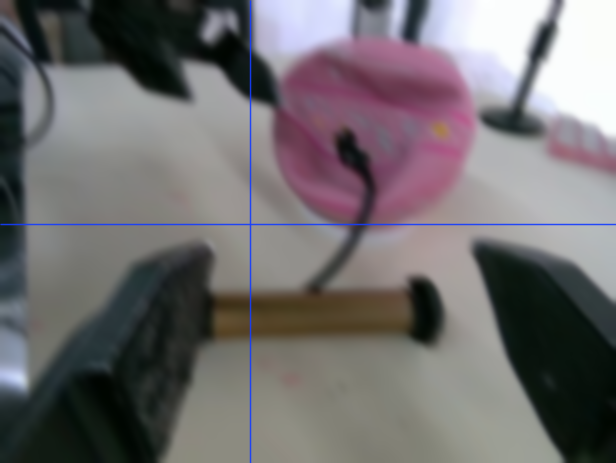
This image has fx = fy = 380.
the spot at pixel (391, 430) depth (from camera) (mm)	215
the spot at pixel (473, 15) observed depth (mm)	861
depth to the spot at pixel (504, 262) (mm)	88
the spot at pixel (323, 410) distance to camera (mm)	223
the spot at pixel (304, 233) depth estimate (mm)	352
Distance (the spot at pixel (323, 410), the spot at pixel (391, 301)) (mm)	81
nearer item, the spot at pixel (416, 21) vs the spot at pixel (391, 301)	spot at pixel (391, 301)
